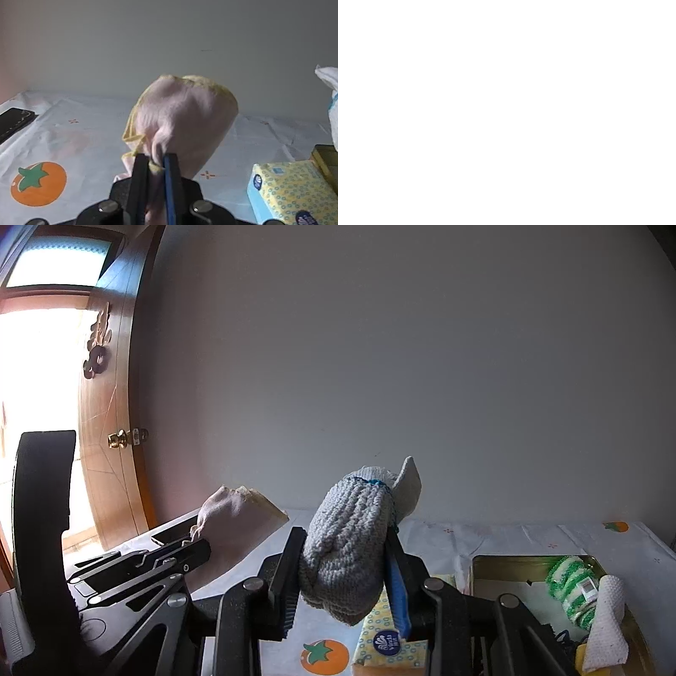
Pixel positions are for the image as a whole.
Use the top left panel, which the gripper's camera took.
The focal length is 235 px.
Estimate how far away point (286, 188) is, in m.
0.212
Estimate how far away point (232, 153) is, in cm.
37.2
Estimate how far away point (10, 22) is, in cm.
51.1
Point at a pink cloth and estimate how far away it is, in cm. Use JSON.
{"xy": [186, 116], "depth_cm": 13.0}
